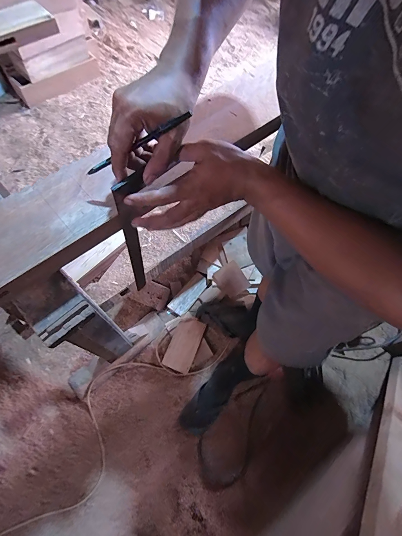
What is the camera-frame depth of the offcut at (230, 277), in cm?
121.6
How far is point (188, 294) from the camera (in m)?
1.17
